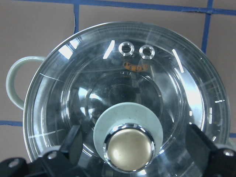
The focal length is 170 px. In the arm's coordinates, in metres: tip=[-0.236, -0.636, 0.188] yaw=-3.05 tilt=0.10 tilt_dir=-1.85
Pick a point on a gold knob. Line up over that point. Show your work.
Gold knob: at (129, 147)
Going straight down, the gripper lands at: (133, 129)
Offset right in the image ≈ -0.006 m
Offset up in the image ≈ -0.009 m
Image right, in the arm's axes = (cos(yaw), sin(yaw)) = (cos(-3.05), sin(-3.05)) = (-0.996, -0.091)
Image up, in the arm's axes = (-sin(yaw), cos(yaw)) = (0.091, -0.996)
Move = offset right × image right + offset up × image up = -0.006 × (-0.996, -0.091) + (-0.009) × (0.091, -0.996) = (0.005, 0.010) m
Goal = tip + move = (-0.236, -0.636) + (0.005, 0.010) = (-0.231, -0.626) m
Length of the move = √(0.005² + 0.010²) = 0.011 m
Lined up to begin with (within 0.02 m)? 0.011 < 0.02, so yes
